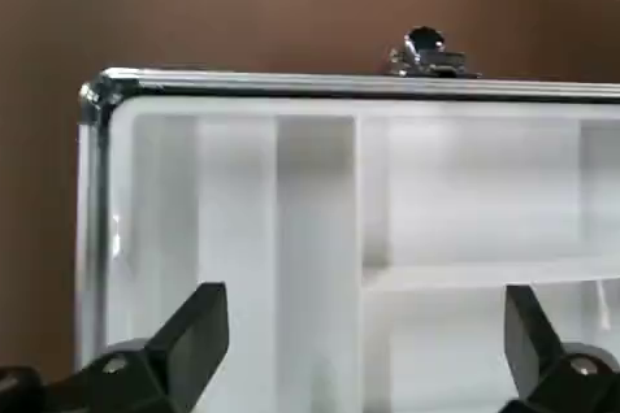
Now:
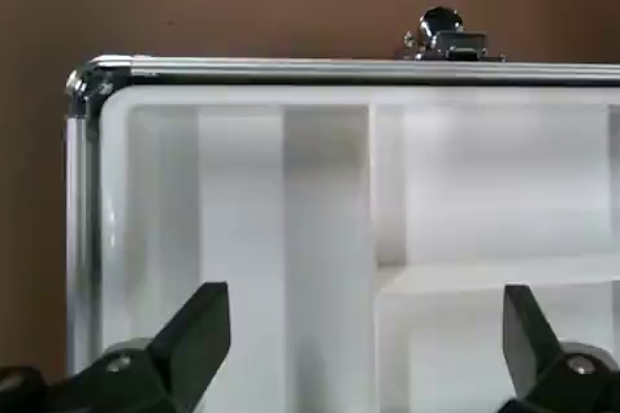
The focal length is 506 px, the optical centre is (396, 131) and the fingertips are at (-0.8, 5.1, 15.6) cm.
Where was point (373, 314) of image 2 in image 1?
[358, 312]
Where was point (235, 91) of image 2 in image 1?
[234, 102]
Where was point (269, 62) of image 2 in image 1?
[265, 77]
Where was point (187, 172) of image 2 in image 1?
[187, 176]
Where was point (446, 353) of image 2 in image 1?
[427, 350]
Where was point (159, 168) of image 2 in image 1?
[160, 172]
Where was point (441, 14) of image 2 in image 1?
[424, 33]
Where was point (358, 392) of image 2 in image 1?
[343, 386]
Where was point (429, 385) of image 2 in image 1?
[411, 379]
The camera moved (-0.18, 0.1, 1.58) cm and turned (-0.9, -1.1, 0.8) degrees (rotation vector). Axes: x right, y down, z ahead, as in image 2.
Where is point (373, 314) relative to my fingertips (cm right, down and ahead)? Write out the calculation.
In image 1: (358, 312)
Lens distortion: small
Corrected for the turn = (358, 312) rotated by (0.9, 1.1, -0.8) degrees = (370, 303)
Parallax in y = 303 - 314 = -11 px
Pixels from centre = 303 - 131 = 172 px
Depth = (focal length * move down - pixels from centre * move ahead) / parallax = (506 * 0.1 - 172 * 1.58) / (-11) = (50.6 - 271.76) / (-11) = -221.16 / (-11) = 20.1 cm
Right of the camera = (x - centre x) * depth / focal length = (373 - 396) * 20.1 / 506 = -0.9 cm
Down from the camera = (y - centre y) * depth / focal length = (314 - 131) * 20.1 / 506 = 7.3 cm
From the fingertips = (right, down, depth) - fingertips = (-0.9, 7.3, 20.1) - (-0.8, 5.1, 15.6) = (-0.1, 2.2, 4.5) cm
Would the fingertips close on that exact spot? no
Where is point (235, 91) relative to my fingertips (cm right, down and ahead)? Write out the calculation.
In image 1: (234, 102)
Lens distortion: small
Corrected for the turn = (234, 102) rotated by (0.9, 1.1, -0.8) degrees = (244, 96)
Parallax in x = 244 - 235 = 9 px, too small to triangulate
Depth ≈ 16.4 cm
Right of the camera = (x - centre x) * depth / focal length = (235 - 396) * 16.4 / 506 = -5.2 cm
Down from the camera = (y - centre y) * depth / focal length = (91 - 131) * 16.4 / 506 = -1.3 cm
From the fingertips = (right, down, depth) - fingertips = (-5.2, -1.3, 16.4) - (-0.8, 5.1, 15.6) = (-4.4, -6.4, 0.8) cm
Would the fingertips close on that exact spot? no
